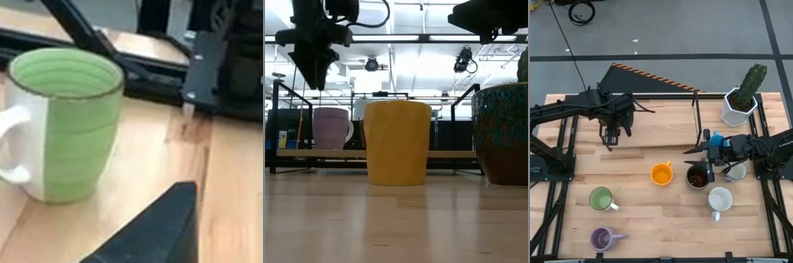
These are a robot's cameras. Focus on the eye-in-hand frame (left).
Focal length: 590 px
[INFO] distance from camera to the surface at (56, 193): 47.9 cm.
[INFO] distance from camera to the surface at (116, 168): 54.3 cm.
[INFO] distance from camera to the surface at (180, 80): 67.4 cm.
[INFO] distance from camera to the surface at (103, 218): 48.0 cm.
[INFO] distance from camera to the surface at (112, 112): 45.1 cm.
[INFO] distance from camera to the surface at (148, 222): 8.7 cm.
